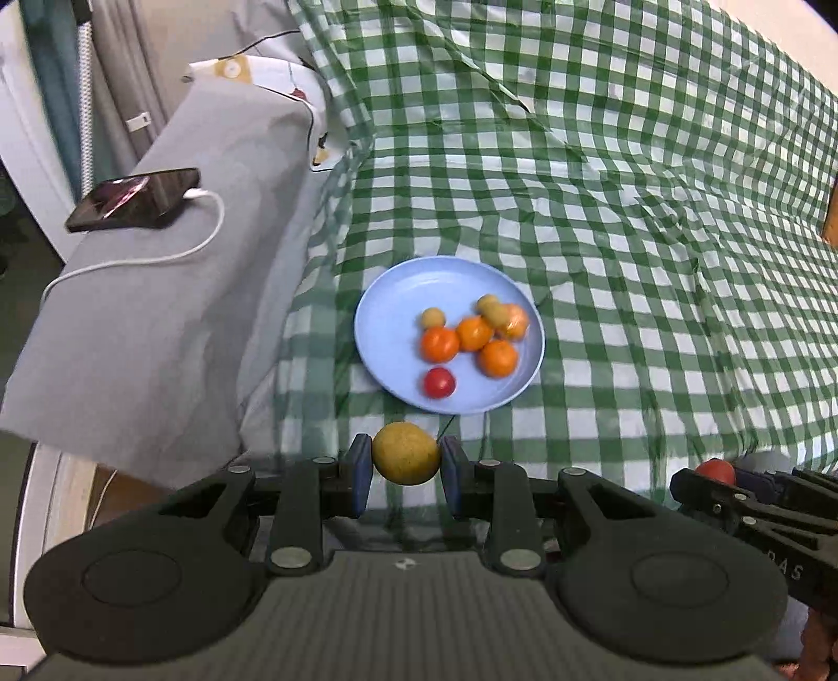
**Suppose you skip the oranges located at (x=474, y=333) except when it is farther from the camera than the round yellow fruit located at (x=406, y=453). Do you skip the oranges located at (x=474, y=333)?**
no

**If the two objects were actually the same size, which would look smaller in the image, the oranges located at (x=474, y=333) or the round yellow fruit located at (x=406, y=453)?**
the oranges

